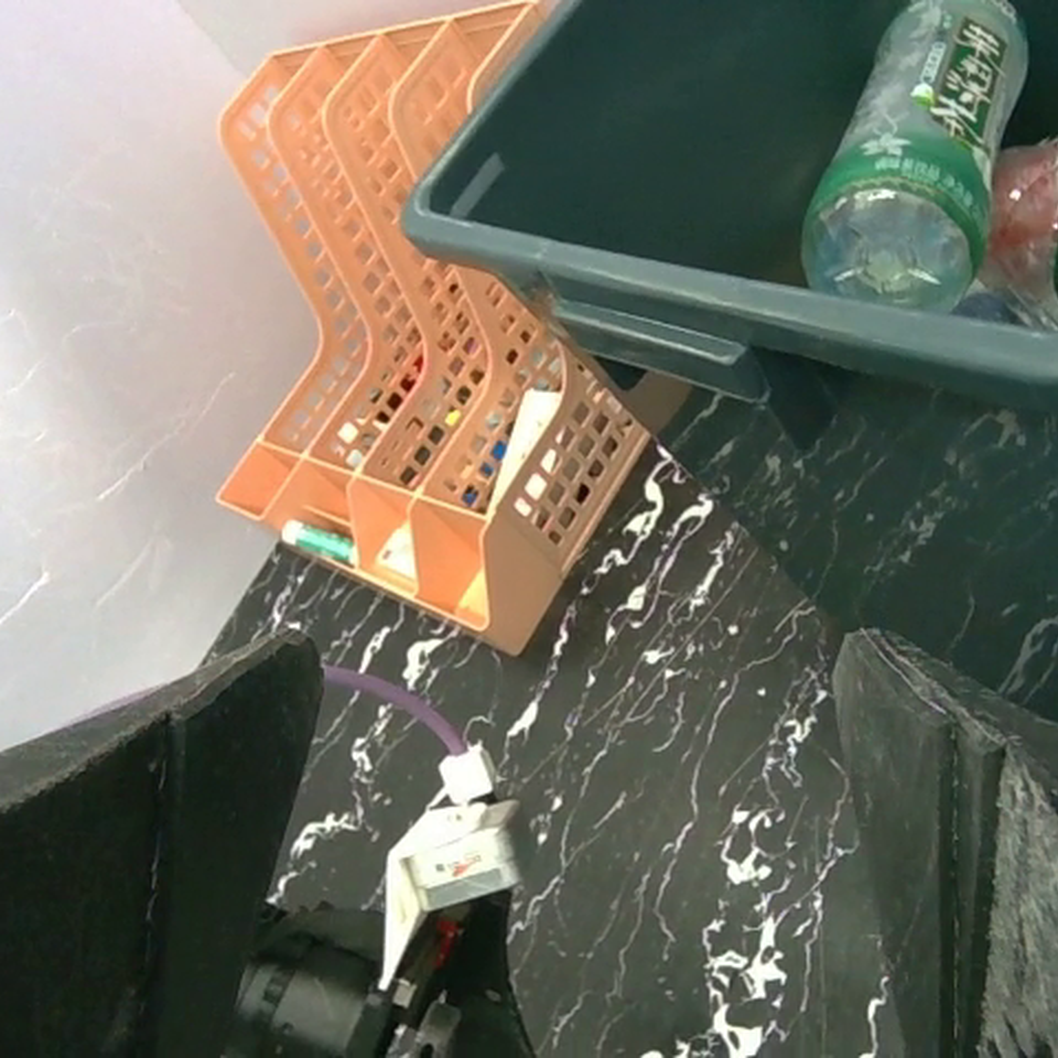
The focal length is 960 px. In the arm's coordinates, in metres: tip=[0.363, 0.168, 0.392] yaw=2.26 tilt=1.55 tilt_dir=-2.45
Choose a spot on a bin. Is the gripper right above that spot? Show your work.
Bin: pixel (1050, 501)
Going straight down, the gripper lands at: (1046, 1045)
Offset right in the image ≈ 0.074 m
Offset up in the image ≈ 0.075 m
Image right, in the arm's axes = (cos(yaw), sin(yaw)) = (cos(2.26), sin(2.26)) = (-0.636, 0.772)
Image up, in the arm's axes = (-sin(yaw), cos(yaw)) = (-0.772, -0.636)
Move = offset right * image right + offset up * image up = 0.074 * (-0.636, 0.772) + 0.075 * (-0.772, -0.636) = (-0.105, 0.009) m
New position = tip + move = (0.363, 0.168) + (-0.105, 0.009) = (0.258, 0.177) m
Length of the move = sqrt((-0.105)^2 + 0.009^2) = 0.105 m
Lined up (within 0.02 m)? 0.105 >= 0.02, so no
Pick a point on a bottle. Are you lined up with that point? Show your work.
Bottle: pixel (895, 232)
Going straight down, the gripper lands at: (1046, 1045)
Offset right in the image ≈ 0.059 m (as if seen from straight overhead; perspective puts the point's pixel left of the landing spot)
Offset up in the image ≈ 0.207 m
Image right, in the arm's axes = (cos(yaw), sin(yaw)) = (cos(2.26), sin(2.26)) = (-0.636, 0.772)
Image up, in the arm's axes = (-sin(yaw), cos(yaw)) = (-0.772, -0.636)
Move = offset right * image right + offset up * image up = 0.059 * (-0.636, 0.772) + 0.207 * (-0.772, -0.636) = (-0.197, -0.086) m
New position = tip + move = (0.363, 0.168) + (-0.197, -0.086) = (0.166, 0.082) m
Length of the move = sqrt((-0.197)^2 + (-0.086)^2) = 0.215 m
Lined up (within 0.02 m)? 0.215 >= 0.02, so no
